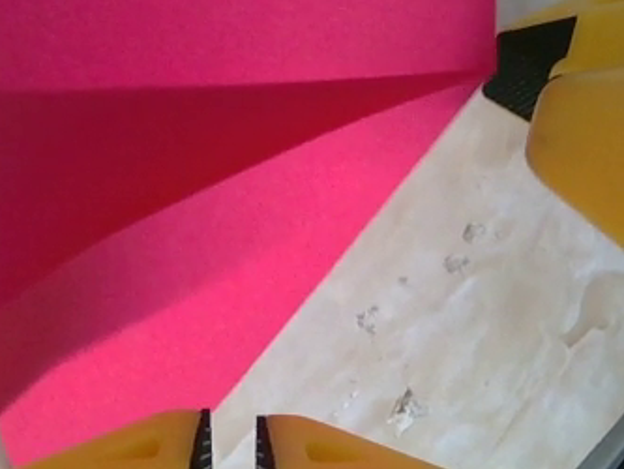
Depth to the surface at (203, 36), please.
About 137 mm.

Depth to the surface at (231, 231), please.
About 154 mm.

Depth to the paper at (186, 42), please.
About 134 mm.

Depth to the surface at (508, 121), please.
About 221 mm.

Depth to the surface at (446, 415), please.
About 243 mm.

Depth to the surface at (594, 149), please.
About 108 mm.

